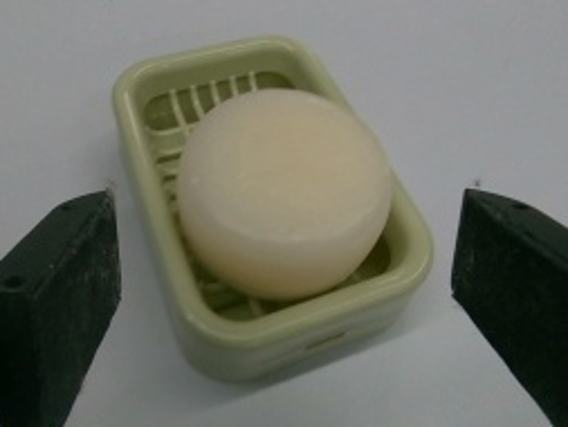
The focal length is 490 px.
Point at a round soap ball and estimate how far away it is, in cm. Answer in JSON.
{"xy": [284, 178], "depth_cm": 14.3}
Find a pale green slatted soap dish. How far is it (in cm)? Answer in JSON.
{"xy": [243, 333], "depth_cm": 13.5}
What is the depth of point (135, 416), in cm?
15.2
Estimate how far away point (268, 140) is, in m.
0.151
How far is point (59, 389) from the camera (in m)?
0.072
